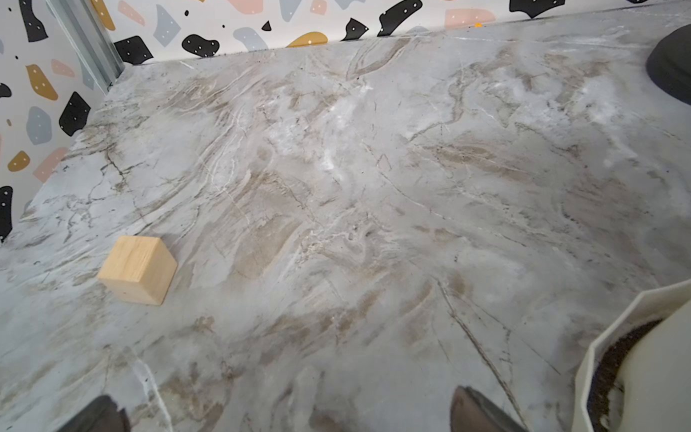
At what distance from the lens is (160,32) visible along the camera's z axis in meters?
0.376

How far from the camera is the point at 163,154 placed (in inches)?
11.16

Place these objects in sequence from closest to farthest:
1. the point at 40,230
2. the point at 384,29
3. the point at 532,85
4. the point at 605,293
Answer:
the point at 605,293 → the point at 40,230 → the point at 532,85 → the point at 384,29

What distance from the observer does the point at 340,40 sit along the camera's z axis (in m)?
0.415

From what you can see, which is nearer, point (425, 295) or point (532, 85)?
point (425, 295)

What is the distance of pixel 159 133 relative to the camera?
30.3cm

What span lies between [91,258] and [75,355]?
6.9 cm

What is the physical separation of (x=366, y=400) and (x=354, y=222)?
0.342 ft

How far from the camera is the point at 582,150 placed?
270mm

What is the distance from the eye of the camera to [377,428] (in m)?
0.161

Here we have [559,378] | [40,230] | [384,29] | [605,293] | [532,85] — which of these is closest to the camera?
[559,378]

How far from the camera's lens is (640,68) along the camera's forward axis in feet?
1.068

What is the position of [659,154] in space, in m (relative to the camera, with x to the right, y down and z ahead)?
(0.205, -0.038, 0.265)

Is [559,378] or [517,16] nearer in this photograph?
[559,378]

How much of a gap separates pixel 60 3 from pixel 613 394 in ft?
1.812

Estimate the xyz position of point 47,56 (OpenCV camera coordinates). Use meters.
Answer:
(-0.334, -0.168, 0.325)

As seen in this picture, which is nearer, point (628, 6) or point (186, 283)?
point (186, 283)

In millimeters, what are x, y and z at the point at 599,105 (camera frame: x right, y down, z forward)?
(191, -80, 299)

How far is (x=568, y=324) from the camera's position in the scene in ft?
0.632

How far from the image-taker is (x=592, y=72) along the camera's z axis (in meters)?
0.327

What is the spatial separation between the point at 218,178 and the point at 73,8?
297 millimetres

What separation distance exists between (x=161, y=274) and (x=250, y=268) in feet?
0.183

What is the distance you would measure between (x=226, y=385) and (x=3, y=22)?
0.395 m
